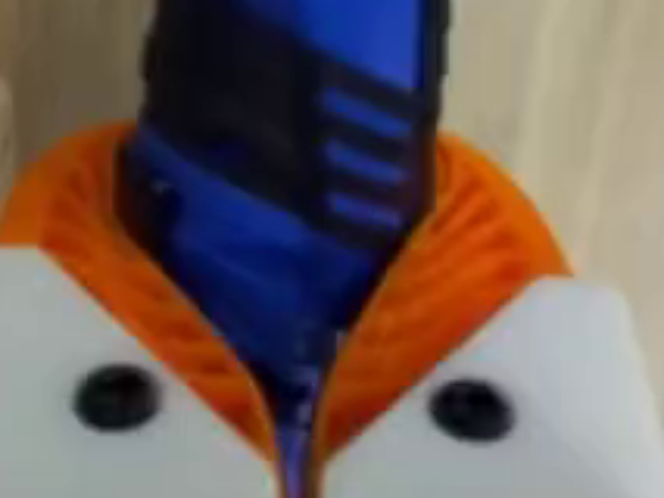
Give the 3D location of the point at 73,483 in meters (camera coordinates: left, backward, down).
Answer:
(0.029, -0.129, 0.026)

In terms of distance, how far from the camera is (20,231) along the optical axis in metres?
0.165

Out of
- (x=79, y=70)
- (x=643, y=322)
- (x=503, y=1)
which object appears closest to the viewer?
(x=79, y=70)

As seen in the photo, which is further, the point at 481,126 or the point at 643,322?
the point at 643,322

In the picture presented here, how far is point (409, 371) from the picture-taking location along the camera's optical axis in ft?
0.505

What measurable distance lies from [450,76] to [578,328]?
0.547 feet

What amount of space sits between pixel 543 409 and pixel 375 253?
0.038 meters

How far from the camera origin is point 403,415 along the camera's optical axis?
0.466ft

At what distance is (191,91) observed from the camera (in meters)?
0.163

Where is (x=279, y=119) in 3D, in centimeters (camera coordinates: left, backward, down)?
(0.8, -16.1, -1.8)

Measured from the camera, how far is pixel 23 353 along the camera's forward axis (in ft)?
0.474

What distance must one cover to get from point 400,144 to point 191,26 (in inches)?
1.38

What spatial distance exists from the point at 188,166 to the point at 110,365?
0.036 metres

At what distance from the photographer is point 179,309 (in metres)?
0.159

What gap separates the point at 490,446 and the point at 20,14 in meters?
0.138

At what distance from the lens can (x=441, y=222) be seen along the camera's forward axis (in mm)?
174

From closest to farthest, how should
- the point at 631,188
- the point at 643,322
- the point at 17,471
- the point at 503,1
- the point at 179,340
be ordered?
the point at 17,471 → the point at 179,340 → the point at 503,1 → the point at 631,188 → the point at 643,322

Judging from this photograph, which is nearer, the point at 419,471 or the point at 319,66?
the point at 419,471

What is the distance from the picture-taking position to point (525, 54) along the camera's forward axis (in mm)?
326

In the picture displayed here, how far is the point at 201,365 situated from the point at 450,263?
4.0 cm

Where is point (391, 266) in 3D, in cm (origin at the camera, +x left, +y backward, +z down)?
(-0.9, -17.1, 0.2)

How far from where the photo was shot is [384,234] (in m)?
0.171

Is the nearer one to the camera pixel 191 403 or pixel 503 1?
pixel 191 403
